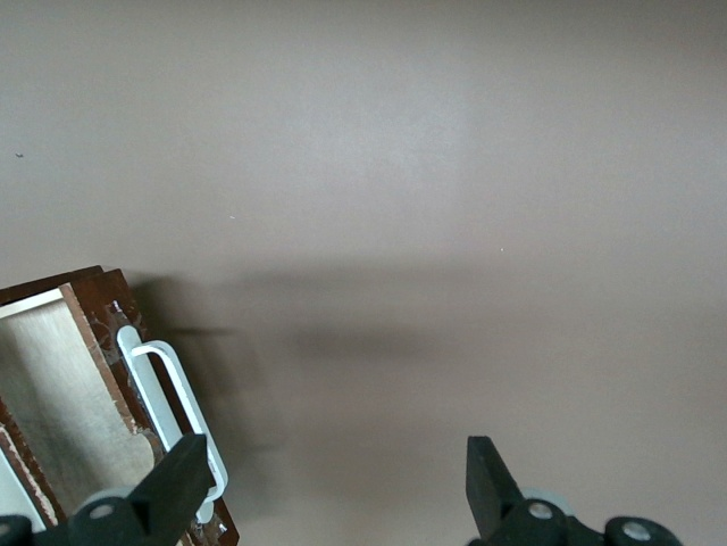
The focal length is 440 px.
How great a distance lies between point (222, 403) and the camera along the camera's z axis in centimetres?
59.2

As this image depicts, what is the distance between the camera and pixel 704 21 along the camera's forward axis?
0.490 metres

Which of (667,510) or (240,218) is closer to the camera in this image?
(240,218)

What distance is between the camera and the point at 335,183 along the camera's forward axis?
1.738 feet

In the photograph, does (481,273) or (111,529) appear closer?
(111,529)

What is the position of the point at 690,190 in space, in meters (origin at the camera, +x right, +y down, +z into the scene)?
(0.391, -0.108, 0.529)

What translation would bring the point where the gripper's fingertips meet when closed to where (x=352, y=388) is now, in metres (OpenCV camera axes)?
(-0.007, 0.092, 0.423)

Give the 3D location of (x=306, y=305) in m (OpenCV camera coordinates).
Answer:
(-0.077, 0.032, 0.562)

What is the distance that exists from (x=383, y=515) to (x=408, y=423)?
15.0 centimetres

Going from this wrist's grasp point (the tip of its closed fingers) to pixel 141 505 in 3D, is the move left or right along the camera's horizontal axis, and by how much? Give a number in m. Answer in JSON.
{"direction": "left", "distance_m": 0.045}

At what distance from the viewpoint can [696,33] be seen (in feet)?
1.615

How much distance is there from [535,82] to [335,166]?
25.0 cm

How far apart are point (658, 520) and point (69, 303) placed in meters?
0.782

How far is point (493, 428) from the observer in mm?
597

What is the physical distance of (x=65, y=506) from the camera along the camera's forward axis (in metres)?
0.432

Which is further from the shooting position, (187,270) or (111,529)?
(187,270)

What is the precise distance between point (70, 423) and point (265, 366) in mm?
220

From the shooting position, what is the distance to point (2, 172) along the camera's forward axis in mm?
530

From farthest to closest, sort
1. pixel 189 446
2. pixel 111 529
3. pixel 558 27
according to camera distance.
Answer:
pixel 558 27, pixel 189 446, pixel 111 529

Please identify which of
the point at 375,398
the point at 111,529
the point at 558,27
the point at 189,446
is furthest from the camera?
the point at 375,398

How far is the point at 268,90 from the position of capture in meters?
0.508

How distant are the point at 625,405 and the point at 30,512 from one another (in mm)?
673

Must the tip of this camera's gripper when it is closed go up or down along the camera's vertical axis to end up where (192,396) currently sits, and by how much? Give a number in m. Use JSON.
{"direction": "down", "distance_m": 0.060}

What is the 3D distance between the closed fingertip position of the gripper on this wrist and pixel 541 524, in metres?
0.084

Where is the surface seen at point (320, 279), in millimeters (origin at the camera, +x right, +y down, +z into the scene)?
(-58, -1, 555)

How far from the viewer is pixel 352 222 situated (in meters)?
0.540

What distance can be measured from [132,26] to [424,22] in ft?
1.081
